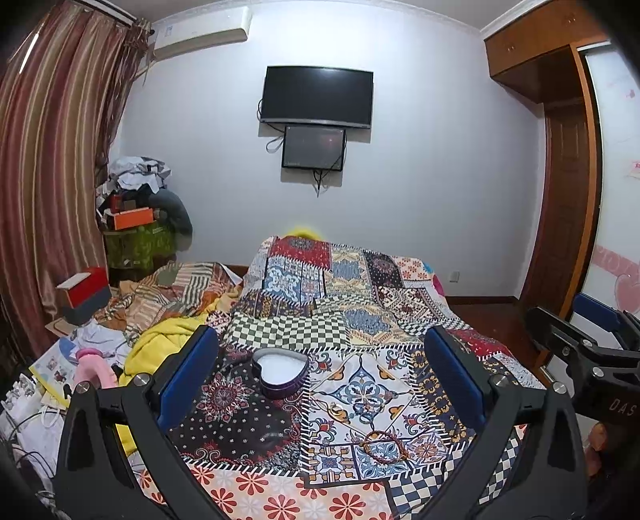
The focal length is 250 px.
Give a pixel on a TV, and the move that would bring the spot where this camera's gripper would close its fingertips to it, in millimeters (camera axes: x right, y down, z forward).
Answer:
(317, 97), offset (-20, -1085, 1236)

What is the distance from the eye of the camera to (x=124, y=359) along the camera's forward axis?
1.523ft

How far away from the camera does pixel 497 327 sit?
156.0 cm

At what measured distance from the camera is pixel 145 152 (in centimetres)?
148.5

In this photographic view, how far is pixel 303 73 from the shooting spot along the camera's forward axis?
1.310 meters

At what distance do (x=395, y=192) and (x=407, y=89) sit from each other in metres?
0.793

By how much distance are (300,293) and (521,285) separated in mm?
2373

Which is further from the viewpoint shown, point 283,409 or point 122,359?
point 122,359

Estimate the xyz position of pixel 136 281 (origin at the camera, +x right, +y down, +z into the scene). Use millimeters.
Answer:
(-1279, 166, 1351)

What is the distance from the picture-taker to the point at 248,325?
49.9 cm

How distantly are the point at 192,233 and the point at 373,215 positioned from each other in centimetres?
136.5

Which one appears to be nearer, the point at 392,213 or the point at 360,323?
the point at 360,323

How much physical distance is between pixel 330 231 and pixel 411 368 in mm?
1371

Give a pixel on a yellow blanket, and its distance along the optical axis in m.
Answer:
(160, 340), 0.460 m

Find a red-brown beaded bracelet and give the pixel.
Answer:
(385, 447)

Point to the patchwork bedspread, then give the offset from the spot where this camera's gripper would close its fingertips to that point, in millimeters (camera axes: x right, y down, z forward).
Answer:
(360, 312), offset (106, 109, 501)

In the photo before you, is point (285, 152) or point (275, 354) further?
point (285, 152)

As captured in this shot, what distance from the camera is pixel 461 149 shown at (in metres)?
1.510

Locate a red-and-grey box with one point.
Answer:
[86, 294]

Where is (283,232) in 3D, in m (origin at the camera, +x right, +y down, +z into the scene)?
(-0.263, -0.182, 1.726)

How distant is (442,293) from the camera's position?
0.966 metres

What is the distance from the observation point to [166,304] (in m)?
0.817

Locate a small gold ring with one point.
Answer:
(335, 409)
